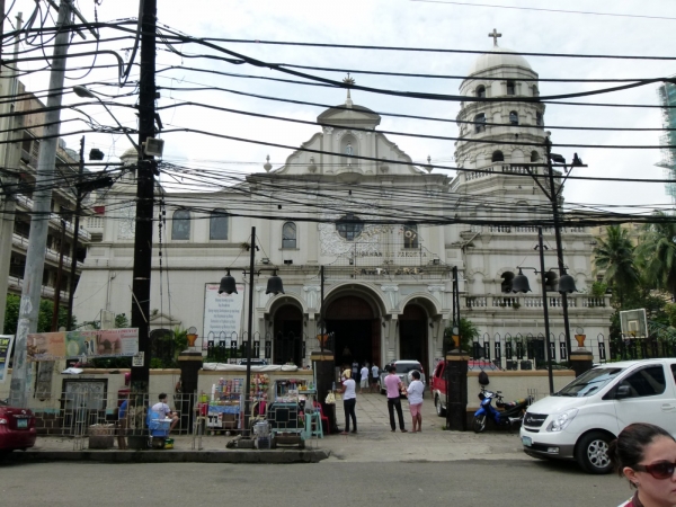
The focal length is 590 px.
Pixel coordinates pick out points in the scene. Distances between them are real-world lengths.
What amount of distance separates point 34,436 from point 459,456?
8.62m

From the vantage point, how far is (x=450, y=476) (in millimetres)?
9680

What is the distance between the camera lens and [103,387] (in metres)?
15.5

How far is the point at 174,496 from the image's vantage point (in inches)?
323

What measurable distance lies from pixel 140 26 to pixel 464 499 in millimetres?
9775

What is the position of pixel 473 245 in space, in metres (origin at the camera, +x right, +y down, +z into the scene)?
(7.82, -0.49, 34.19)

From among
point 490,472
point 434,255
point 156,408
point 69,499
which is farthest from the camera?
point 434,255

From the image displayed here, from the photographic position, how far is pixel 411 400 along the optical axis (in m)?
15.3

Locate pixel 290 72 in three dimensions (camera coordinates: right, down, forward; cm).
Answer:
(-83, -314, 1032)

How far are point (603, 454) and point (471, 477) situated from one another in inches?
92.0

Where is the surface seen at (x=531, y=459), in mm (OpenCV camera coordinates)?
(3871, 4120, 11891)

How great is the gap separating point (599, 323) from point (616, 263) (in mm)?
9287

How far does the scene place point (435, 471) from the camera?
10.1 meters

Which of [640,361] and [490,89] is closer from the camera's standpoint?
[640,361]

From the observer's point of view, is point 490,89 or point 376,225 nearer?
point 376,225

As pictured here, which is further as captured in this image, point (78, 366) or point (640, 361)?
point (78, 366)

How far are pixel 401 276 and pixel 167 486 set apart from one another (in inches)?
887

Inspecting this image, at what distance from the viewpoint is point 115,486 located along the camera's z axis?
29.3 feet

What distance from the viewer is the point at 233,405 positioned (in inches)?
589

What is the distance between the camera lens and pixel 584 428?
32.9ft

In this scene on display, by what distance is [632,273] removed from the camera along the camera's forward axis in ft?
131

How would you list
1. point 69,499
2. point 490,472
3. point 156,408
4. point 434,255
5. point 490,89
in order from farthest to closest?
point 490,89 > point 434,255 > point 156,408 > point 490,472 > point 69,499

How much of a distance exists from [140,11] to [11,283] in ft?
105
